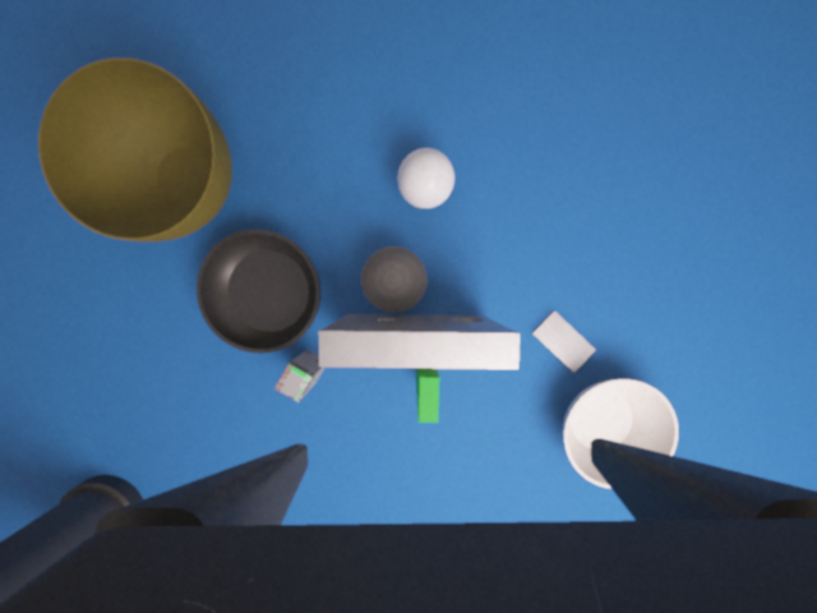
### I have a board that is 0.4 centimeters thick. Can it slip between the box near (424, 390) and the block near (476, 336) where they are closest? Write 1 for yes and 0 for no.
1

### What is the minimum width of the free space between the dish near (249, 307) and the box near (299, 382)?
1.4 centimeters.

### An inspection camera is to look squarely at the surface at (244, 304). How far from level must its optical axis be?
90°.

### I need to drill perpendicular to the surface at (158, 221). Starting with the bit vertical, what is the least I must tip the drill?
46°.

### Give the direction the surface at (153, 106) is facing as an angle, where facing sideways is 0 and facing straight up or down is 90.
34°.

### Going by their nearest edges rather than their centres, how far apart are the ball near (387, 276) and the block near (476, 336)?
0.6 centimeters.

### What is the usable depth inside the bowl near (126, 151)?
7.8 centimeters.

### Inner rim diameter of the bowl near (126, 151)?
14.7 centimeters.

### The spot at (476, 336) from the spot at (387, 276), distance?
10.3 centimeters.

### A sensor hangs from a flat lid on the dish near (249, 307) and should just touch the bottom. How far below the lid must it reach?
2.5 centimeters.

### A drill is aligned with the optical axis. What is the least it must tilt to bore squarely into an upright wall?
85°.

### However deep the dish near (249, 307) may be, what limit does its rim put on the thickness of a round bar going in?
12.0 centimeters.

